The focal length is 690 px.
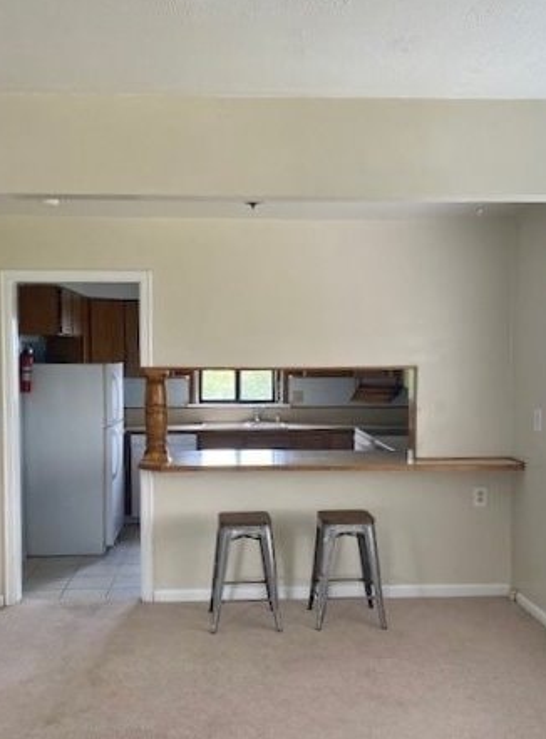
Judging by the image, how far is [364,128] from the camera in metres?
2.32

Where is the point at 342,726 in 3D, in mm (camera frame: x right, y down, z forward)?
(279, 1432, 2706)

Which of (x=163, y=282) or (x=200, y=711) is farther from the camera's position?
(x=163, y=282)

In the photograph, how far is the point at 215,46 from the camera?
6.45ft

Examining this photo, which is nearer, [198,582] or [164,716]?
[164,716]

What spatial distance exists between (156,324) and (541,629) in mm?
2786

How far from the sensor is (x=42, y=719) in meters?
2.74

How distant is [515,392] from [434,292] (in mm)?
791

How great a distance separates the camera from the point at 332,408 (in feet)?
21.9

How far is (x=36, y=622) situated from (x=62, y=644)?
0.39 meters

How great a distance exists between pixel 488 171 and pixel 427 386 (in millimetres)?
2109

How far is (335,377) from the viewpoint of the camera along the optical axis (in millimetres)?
6700

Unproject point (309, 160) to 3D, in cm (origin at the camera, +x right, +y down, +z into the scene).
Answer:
(12, -68, 230)

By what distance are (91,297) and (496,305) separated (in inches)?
131

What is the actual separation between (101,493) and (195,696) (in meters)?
2.51

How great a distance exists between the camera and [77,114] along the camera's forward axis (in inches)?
88.5

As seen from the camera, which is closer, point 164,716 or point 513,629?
point 164,716

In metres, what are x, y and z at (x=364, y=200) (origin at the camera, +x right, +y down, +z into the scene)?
(0.31, -0.57, 2.37)

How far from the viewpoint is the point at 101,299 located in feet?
18.8

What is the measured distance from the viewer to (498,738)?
2624 mm

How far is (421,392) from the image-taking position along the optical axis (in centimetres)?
428
